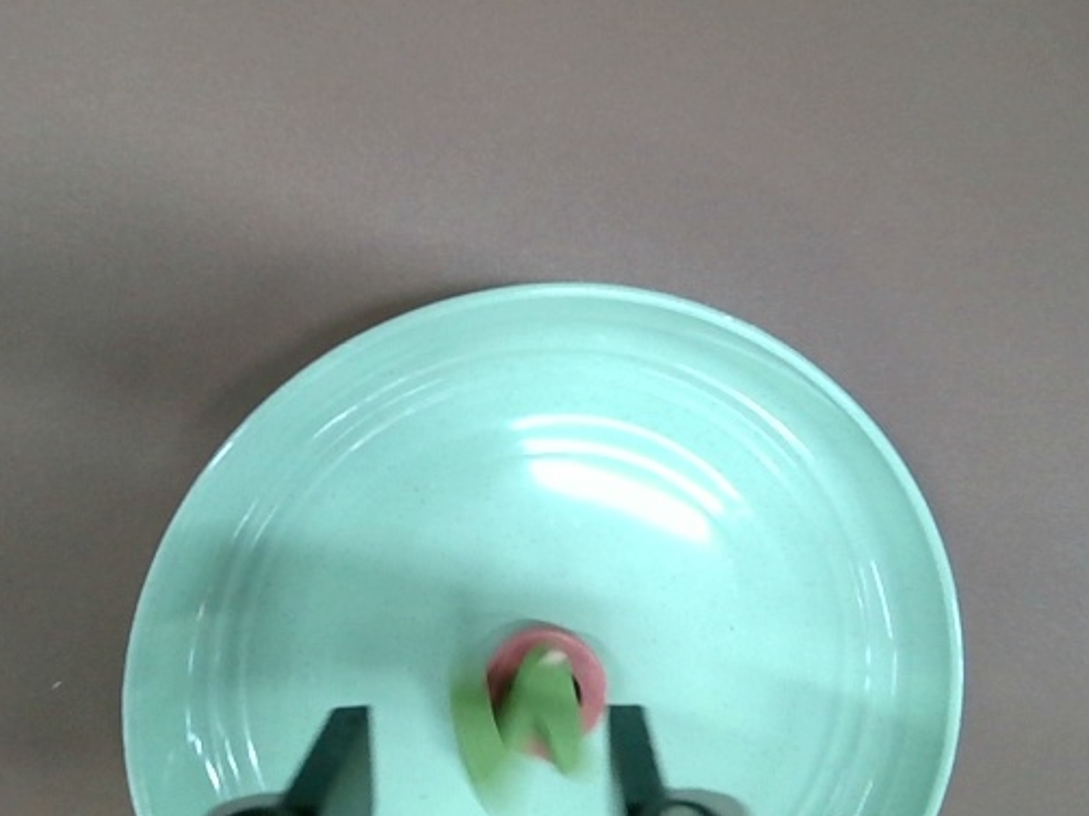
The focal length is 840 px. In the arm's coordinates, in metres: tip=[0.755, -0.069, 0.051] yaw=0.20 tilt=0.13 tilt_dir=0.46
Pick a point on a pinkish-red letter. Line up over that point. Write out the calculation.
Pinkish-red letter: pixel (579, 663)
Where the gripper would land: (474, 667)
Error right in the image: about 0.026 m
Error up in the image: about 0.001 m
Image right, in the arm's axes = (cos(yaw), sin(yaw)) = (cos(0.20), sin(0.20)) = (0.980, 0.199)
Image up, in the arm's axes = (-sin(yaw), cos(yaw)) = (-0.199, 0.980)
Move = error right * image right + error up * image up = 0.026 * (0.980, 0.199) + 0.001 * (-0.199, 0.980) = (0.025, 0.006) m
New position = tip + move = (0.755, -0.069) + (0.025, 0.006) = (0.780, -0.063) m
Distance to move = sqrt(0.025^2 + 0.006^2) = 0.026 m
Lined up already (within 0.02 m)? 0.026 >= 0.02, so no
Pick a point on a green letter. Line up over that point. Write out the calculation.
Green letter: pixel (533, 717)
Where the gripper would land: (474, 667)
Error right in the image: about 0.013 m
Error up in the image: about -0.011 m
Image right, in the arm's axes = (cos(yaw), sin(yaw)) = (cos(0.20), sin(0.20)) = (0.980, 0.199)
Image up, in the arm's axes = (-sin(yaw), cos(yaw)) = (-0.199, 0.980)
Move = error right * image right + error up * image up = 0.013 * (0.980, 0.199) + (-0.011) * (-0.199, 0.980) = (0.015, -0.008) m
New position = tip + move = (0.755, -0.069) + (0.015, -0.008) = (0.770, -0.077) m
Distance to move = sqrt(0.015^2 + (-0.008)^2) = 0.017 m
Lined up already (within 0.02 m)? 0.017 < 0.02, so yes
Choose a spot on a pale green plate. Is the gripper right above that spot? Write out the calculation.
Pale green plate: pixel (278, 548)
Where the gripper would land: (474, 667)
Error right in the image: about -0.045 m
Error up in the image: about 0.034 m
Image right, in the arm's axes = (cos(yaw), sin(yaw)) = (cos(0.20), sin(0.20)) = (0.980, 0.199)
Image up, in the arm's axes = (-sin(yaw), cos(yaw)) = (-0.199, 0.980)
Move = error right * image right + error up * image up = -0.045 * (0.980, 0.199) + 0.034 * (-0.199, 0.980) = (-0.051, 0.024) m
New position = tip + move = (0.755, -0.069) + (-0.051, 0.024) = (0.704, -0.045) m
Distance to move = sqrt((-0.051)^2 + 0.024^2) = 0.056 m
Lined up (within 0.02 m)? 0.056 >= 0.02, so no
